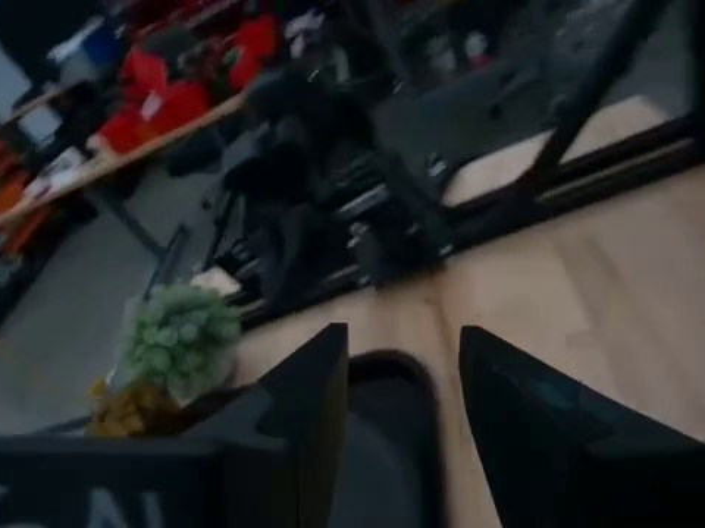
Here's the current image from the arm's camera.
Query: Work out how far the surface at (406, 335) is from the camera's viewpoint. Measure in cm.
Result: Around 51.9 centimeters.
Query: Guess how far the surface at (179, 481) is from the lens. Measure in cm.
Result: It's roughly 3.4 centimeters from the lens.
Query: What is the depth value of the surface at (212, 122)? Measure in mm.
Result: About 1934 millimeters.
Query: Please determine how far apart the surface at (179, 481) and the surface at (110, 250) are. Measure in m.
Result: Around 3.879 meters.
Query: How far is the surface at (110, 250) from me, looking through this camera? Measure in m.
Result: Approximately 3.499 meters.
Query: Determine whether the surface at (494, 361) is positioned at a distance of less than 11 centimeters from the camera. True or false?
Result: true
